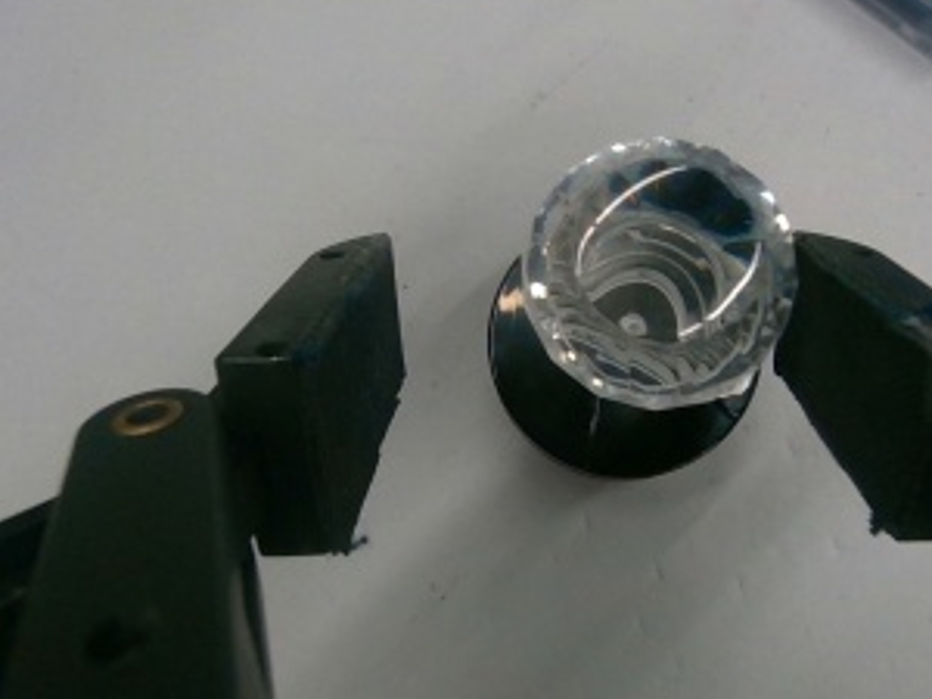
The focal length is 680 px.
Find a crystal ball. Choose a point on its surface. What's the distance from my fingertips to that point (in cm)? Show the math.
Where the fingertips would meet: at (586, 297), depth ≈ 10.8 cm
Crystal ball: at (660, 256), depth ≈ 10.7 cm
Ahead = object depth − fingertip depth = 10.7 − 10.8 = -0.1 cm
Right of the fingertips ≈ 1.2 cm
Down from the fingertips ≈ -0.7 cm
Distance = √(ahead² + right² + down²) = √((-0.1)² + 1.2² + (-0.7)²) = 1.4 cm
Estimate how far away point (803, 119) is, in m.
0.165
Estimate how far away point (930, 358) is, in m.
0.074
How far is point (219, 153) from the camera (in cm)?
16.7
